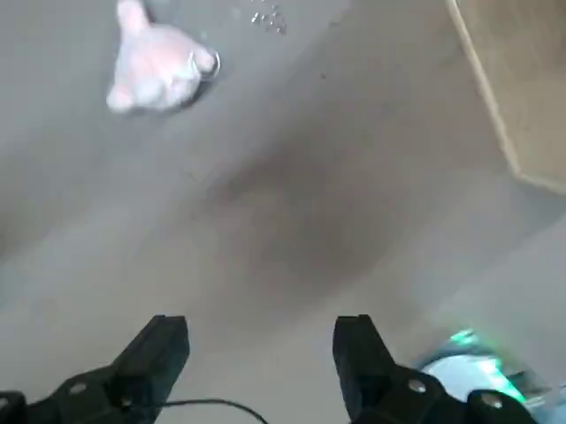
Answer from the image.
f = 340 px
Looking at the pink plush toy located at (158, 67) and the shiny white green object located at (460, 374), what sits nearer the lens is the pink plush toy.
